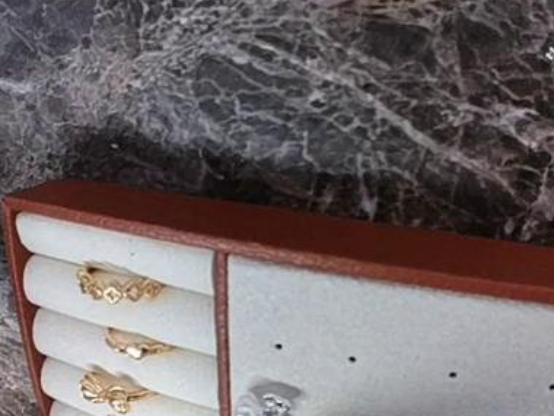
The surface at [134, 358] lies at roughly 107 millimeters from the camera.
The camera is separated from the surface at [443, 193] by 97 millimeters.
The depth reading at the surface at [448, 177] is 96 millimeters.
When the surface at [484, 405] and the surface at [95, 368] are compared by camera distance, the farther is the surface at [95, 368].
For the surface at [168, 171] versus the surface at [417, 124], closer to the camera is the surface at [417, 124].
